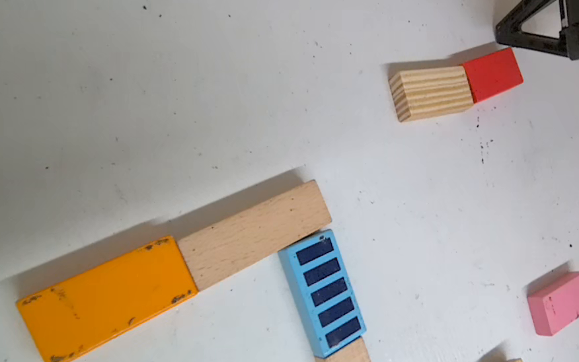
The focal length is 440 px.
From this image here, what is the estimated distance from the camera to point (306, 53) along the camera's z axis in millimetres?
275

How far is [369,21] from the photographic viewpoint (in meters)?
0.296

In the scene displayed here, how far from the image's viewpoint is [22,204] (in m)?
0.215

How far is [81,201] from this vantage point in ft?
0.729

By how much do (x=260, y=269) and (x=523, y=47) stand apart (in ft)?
0.828

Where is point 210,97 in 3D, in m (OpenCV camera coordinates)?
(-0.037, -0.040, 0.250)

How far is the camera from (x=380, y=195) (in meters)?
0.274

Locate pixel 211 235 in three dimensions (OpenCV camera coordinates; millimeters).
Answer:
(-33, 24, 223)

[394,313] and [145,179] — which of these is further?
[394,313]

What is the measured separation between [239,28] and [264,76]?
2.7 centimetres

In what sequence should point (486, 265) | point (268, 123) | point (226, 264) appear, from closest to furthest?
point (226, 264) < point (268, 123) < point (486, 265)

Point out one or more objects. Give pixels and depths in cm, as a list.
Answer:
- wood block (255, 234): 23.0 cm
- blue striped block (322, 292): 23.5 cm
- orange block (106, 299): 20.5 cm

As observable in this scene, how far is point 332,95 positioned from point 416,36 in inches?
3.41

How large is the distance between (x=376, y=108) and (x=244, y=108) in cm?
8.4

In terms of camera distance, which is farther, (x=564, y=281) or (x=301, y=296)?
(x=564, y=281)

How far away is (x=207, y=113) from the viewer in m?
0.248

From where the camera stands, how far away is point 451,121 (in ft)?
1.002

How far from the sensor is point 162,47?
24.7cm
